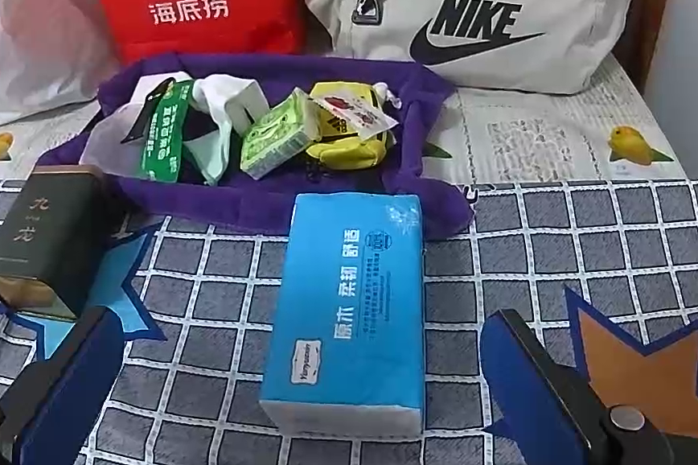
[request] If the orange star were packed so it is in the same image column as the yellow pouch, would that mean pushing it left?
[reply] Yes.
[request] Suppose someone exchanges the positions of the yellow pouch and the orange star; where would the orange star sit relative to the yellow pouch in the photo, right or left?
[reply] Left.
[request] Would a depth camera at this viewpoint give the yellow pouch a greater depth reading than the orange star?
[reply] Yes.
